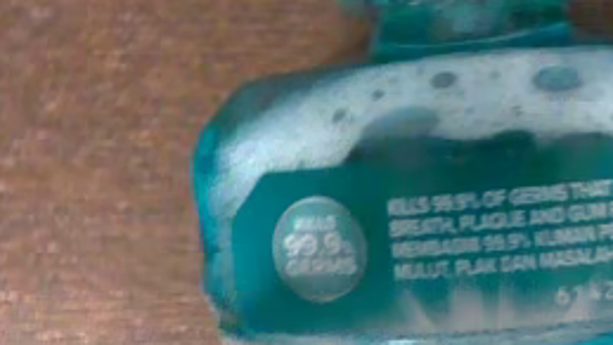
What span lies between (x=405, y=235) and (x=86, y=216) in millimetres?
70

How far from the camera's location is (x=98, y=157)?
134 mm

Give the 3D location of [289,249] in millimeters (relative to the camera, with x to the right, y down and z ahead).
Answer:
(-1, 9, 87)

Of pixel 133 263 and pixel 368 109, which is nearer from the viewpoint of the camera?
pixel 368 109

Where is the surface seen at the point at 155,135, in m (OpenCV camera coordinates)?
(-0.024, -0.006, 0.132)

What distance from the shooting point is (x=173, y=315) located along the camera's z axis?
13.3cm

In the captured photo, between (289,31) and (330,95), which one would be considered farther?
(289,31)

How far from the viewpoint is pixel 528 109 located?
8.0 centimetres

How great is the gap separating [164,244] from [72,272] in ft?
0.054

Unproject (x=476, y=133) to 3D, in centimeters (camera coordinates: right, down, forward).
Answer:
(1.8, -0.4, 8.1)

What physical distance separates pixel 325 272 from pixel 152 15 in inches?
2.50

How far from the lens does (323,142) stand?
8.6cm

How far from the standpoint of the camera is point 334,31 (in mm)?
124

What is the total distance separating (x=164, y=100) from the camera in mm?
131

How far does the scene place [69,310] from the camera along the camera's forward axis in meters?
0.137

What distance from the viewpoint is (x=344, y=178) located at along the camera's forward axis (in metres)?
0.085

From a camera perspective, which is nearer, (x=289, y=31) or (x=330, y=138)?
(x=330, y=138)

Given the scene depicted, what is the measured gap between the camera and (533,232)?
0.079 meters
